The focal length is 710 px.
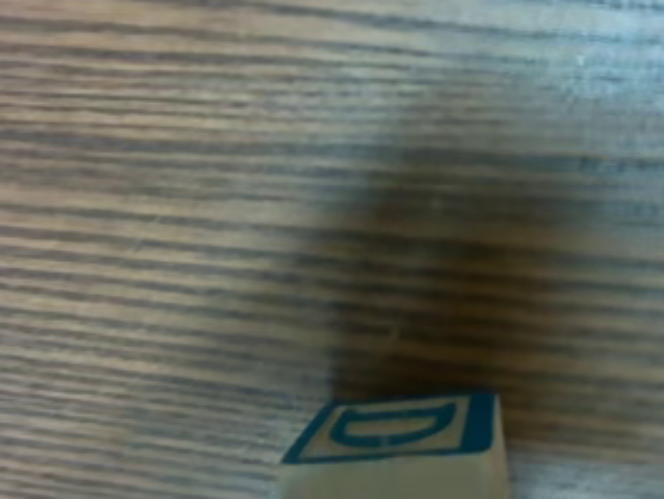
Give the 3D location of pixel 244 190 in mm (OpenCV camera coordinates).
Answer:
(-15, -10, 124)

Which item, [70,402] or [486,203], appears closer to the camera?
[486,203]

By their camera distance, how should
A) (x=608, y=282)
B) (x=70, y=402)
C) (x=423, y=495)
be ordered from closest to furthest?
(x=423, y=495) → (x=608, y=282) → (x=70, y=402)

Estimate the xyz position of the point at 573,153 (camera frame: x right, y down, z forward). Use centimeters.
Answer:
(3.9, -1.5, 11.1)

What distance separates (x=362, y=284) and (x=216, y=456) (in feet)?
0.139

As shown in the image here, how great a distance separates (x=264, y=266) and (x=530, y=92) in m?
0.053

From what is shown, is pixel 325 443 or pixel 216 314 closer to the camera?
pixel 325 443

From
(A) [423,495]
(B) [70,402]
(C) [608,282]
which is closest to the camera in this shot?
(A) [423,495]

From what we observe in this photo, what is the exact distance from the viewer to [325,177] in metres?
0.120

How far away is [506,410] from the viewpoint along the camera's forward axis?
0.116 meters

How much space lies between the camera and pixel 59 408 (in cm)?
13.6

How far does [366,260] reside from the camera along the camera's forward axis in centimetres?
12.0

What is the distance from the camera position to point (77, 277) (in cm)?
13.2

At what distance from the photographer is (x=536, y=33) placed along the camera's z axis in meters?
0.110

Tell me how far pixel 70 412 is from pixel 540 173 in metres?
0.096

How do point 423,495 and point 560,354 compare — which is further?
point 560,354

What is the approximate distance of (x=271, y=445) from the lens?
127 mm

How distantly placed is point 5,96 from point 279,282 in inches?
2.33

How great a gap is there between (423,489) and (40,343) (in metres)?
0.081

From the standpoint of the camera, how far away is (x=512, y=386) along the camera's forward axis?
11.6cm

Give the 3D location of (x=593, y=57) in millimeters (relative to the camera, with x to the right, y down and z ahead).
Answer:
(41, -30, 109)

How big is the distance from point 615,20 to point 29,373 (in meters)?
0.120

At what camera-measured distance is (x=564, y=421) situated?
11.4cm
